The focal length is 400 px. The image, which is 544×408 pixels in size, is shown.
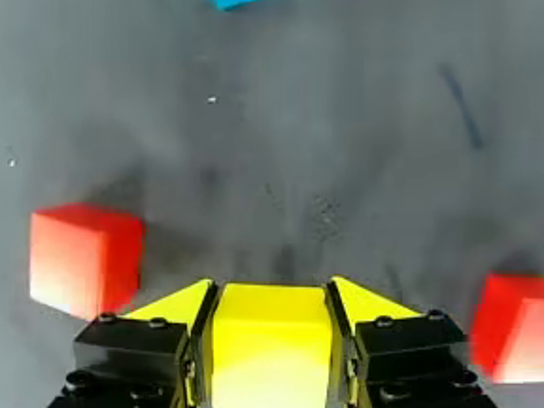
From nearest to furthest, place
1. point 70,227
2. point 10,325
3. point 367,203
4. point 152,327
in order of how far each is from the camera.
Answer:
point 152,327 < point 70,227 < point 367,203 < point 10,325

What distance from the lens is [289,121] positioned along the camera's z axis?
13.0 cm

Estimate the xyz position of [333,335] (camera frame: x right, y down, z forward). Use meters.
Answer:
(0.014, 0.032, 0.093)

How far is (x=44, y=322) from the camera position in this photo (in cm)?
15.1

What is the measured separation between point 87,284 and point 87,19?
0.325ft

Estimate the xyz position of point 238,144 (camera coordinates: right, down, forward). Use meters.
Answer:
(-0.011, -0.020, 0.133)

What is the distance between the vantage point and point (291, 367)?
9.5 centimetres

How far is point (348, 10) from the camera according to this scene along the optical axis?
12.3 cm

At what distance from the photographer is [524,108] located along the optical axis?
0.121 meters

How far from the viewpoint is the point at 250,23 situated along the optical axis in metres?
0.127

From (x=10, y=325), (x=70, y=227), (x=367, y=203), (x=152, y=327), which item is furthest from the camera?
(x=10, y=325)

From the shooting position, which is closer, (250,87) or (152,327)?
(152,327)

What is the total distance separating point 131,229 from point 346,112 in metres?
0.082

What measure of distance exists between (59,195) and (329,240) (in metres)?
0.104

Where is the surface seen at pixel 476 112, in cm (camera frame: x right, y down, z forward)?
(7.1, -3.0, 12.3)

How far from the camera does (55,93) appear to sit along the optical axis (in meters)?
0.137

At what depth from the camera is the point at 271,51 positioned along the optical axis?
0.418 ft

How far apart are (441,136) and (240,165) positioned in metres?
0.069

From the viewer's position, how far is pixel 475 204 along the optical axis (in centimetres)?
12.7

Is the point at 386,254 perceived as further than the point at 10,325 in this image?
No

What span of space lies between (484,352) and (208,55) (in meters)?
0.141

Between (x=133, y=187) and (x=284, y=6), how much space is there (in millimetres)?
84

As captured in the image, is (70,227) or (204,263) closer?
(70,227)
